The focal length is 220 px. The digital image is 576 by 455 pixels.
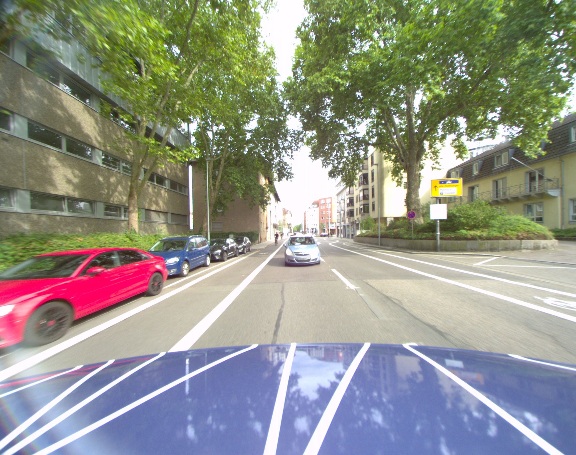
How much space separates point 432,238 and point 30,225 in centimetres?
2417

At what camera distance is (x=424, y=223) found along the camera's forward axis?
19023mm

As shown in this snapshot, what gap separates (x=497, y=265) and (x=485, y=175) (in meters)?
22.5

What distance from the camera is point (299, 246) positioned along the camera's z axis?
1173 cm

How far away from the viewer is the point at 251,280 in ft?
26.7

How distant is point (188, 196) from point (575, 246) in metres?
35.6

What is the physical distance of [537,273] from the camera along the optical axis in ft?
26.3

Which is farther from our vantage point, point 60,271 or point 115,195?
point 115,195

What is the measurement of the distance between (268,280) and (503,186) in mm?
30538

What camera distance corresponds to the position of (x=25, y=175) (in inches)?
459

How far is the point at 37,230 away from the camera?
473 inches

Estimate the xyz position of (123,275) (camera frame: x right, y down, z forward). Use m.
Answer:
(-3.77, 1.10, 5.09)

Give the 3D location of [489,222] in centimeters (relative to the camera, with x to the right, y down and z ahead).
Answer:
(1332, -33, 1403)

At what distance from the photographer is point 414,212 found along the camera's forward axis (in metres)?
19.0

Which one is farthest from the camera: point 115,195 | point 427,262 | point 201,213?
point 201,213

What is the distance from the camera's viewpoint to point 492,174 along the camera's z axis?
82.0 ft

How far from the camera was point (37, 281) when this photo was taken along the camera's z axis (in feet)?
15.5

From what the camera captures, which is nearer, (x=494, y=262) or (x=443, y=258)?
(x=494, y=262)

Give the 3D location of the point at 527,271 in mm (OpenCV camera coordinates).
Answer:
(9849, 1793, 8595)

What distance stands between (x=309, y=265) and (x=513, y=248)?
12328 mm

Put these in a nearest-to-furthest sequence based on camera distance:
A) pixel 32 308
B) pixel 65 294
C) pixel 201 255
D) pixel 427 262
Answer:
pixel 32 308 → pixel 65 294 → pixel 201 255 → pixel 427 262

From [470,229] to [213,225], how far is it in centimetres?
3094

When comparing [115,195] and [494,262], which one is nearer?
[494,262]
